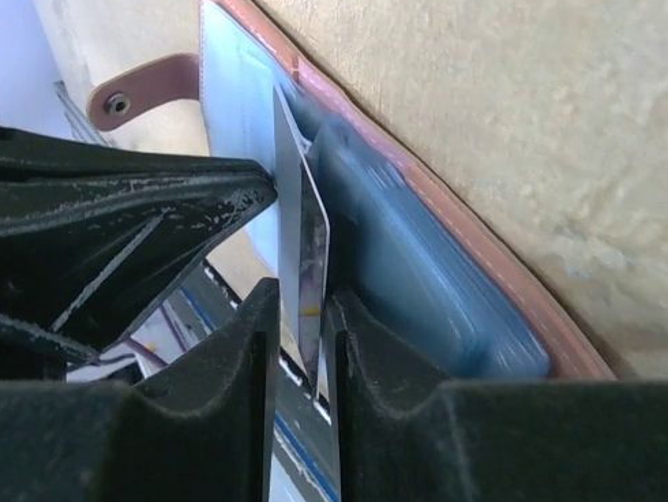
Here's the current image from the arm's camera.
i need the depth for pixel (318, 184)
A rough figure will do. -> Approximately 14 cm.
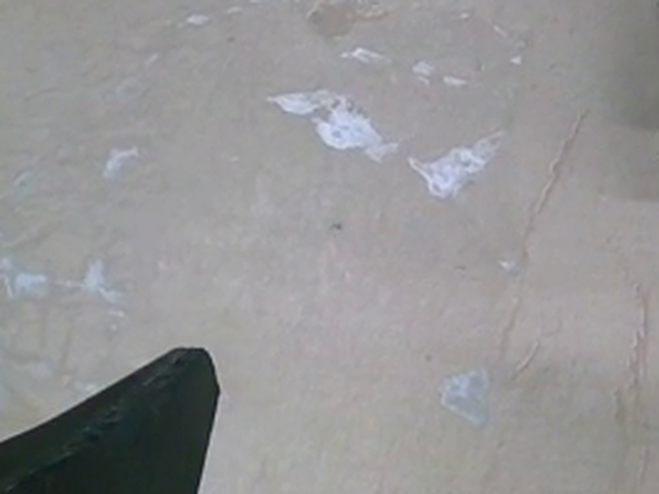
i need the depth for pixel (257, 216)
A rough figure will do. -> Approximately 31 cm.
